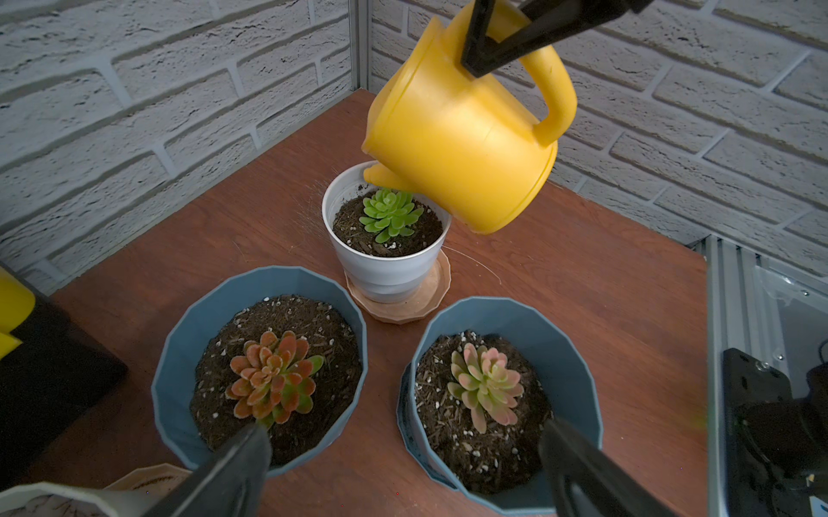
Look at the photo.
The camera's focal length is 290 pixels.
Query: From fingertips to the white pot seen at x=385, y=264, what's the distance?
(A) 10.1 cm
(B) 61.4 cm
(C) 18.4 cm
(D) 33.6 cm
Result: C
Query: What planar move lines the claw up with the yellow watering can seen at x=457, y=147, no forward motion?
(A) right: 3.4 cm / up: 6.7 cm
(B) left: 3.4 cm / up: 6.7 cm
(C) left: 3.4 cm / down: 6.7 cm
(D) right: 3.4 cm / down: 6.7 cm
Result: A
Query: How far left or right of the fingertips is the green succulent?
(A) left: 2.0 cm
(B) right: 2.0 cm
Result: A
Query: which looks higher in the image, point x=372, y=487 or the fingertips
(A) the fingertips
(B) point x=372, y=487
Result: A
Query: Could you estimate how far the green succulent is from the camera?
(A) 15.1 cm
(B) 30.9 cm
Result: B
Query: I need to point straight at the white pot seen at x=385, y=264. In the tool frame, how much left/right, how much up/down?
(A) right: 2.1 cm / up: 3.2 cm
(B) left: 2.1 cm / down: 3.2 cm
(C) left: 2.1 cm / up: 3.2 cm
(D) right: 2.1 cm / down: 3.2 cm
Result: B
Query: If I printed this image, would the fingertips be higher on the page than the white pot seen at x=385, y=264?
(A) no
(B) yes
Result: A
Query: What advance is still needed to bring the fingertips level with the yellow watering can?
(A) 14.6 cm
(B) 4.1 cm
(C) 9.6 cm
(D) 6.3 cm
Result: A
